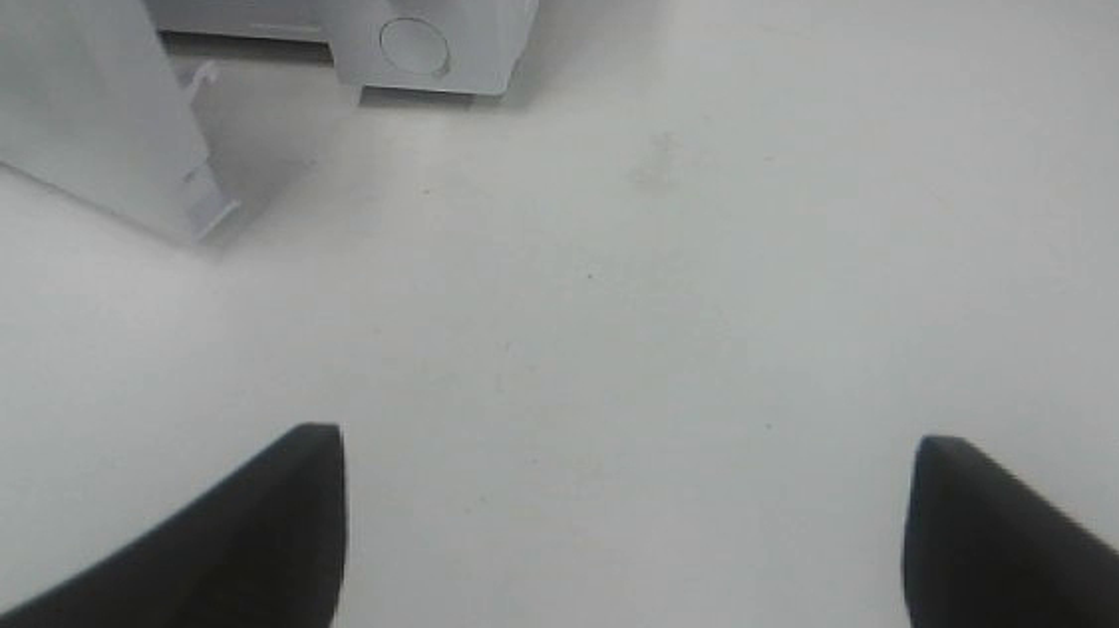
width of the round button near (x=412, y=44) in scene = 3.4 centimeters
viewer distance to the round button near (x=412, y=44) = 51.1 centimeters
